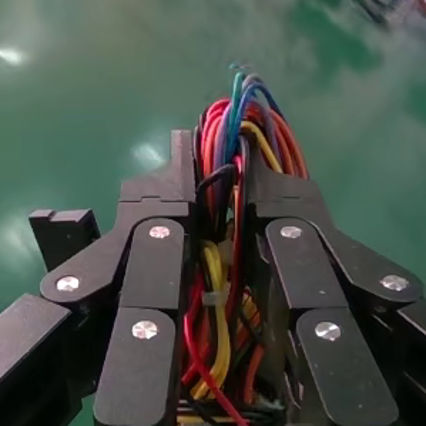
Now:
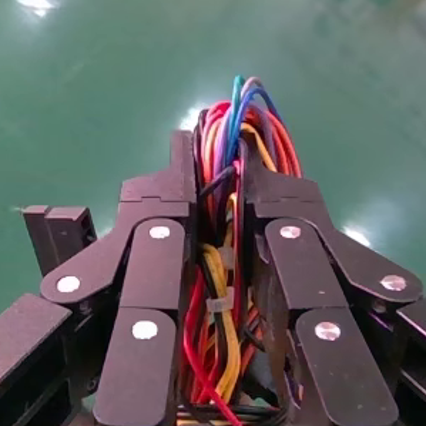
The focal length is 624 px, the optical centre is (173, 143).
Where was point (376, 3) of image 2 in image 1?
out of view
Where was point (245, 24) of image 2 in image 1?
[352, 187]
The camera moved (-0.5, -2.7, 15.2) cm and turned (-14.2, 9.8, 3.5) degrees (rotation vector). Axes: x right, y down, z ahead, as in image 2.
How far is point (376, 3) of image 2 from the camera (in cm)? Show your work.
Same point in image 1: out of view, so can't triangulate
Depth by eye ≈ 396.1 cm
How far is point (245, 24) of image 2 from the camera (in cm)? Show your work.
Same point in image 1: (352, 187)
Lens distortion: small
Corrected for the turn = (352, 187) rotated by (14.2, -9.8, -3.5) degrees = (240, 24)
Parallax in x = 240 - 245 = -5 px, too small to triangulate
Depth by eye ≈ 283.5 cm
